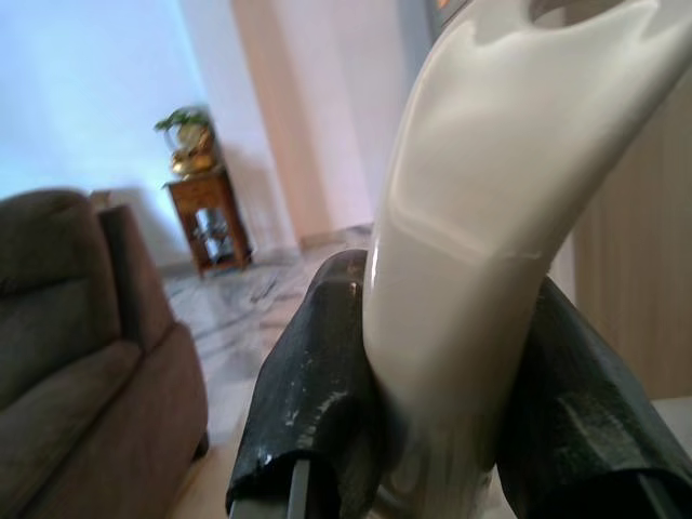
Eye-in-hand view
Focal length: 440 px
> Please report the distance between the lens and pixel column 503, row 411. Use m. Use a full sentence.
Relative to the camera, pixel column 503, row 411 sits at a depth of 0.061 m.
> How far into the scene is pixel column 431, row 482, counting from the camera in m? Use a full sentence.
From the viewpoint of this photo, pixel column 431, row 482 is 0.067 m away.
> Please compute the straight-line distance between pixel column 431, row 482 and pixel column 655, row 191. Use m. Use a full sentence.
Pixel column 431, row 482 and pixel column 655, row 191 sit about 1.187 m from each other.
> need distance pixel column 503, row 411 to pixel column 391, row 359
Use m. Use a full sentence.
A straight line from pixel column 503, row 411 to pixel column 391, row 359 would be 0.018 m long.
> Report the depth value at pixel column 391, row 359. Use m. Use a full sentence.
The z-distance from the camera to pixel column 391, row 359 is 0.059 m.
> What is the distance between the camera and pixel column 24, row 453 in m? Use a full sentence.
In camera coordinates, pixel column 24, row 453 has a depth of 0.825 m.
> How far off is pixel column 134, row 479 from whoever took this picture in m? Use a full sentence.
Pixel column 134, row 479 lies at roughly 0.973 m from the camera.
